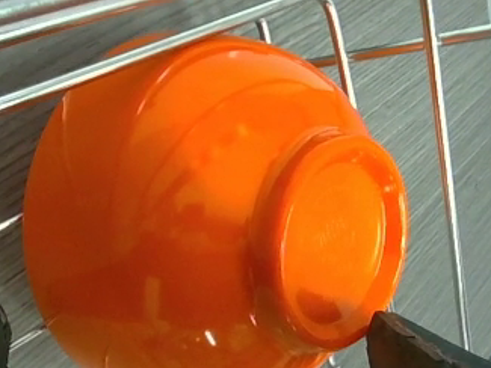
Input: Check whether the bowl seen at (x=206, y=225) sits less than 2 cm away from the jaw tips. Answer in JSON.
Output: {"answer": false}
